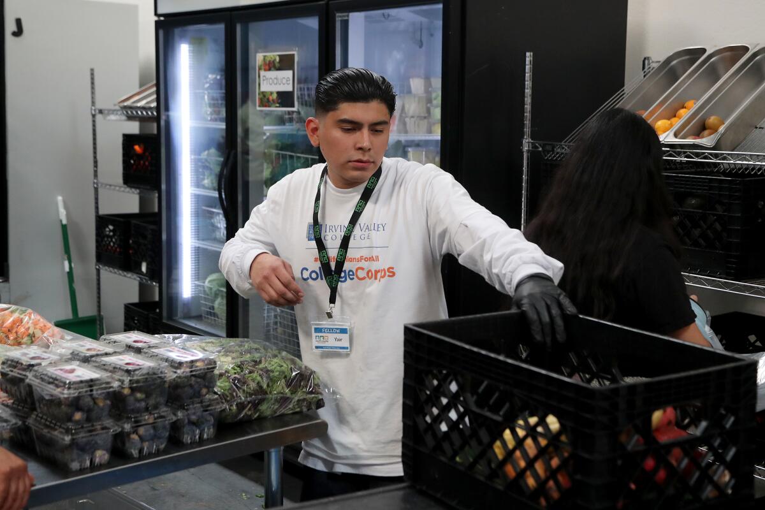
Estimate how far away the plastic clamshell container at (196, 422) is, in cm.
179.9
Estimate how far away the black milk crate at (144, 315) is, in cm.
519.5
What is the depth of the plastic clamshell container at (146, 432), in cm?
171.1
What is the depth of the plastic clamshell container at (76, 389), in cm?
164.9
